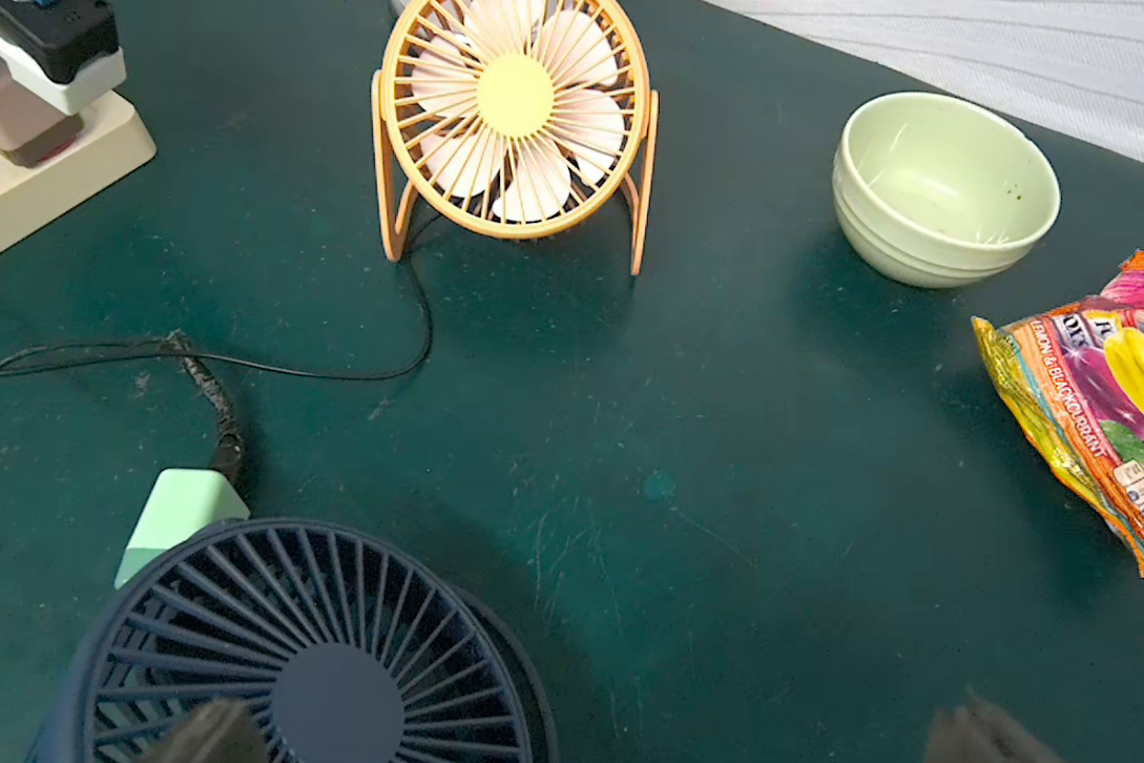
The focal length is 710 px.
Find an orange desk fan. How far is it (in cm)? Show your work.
Pixel: (514, 103)
Opposite edges: (372, 101), (655, 118)
Size in the image = √((655 - 372)² + (118 - 101)²) = 284 px
Physical size ≈ 13.9 cm
Depth = focal length × physical size / size in the image = 710 × 13.9 / 284 = 34.8 cm
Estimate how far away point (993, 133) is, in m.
0.415
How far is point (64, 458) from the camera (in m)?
0.329
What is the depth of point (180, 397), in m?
0.352
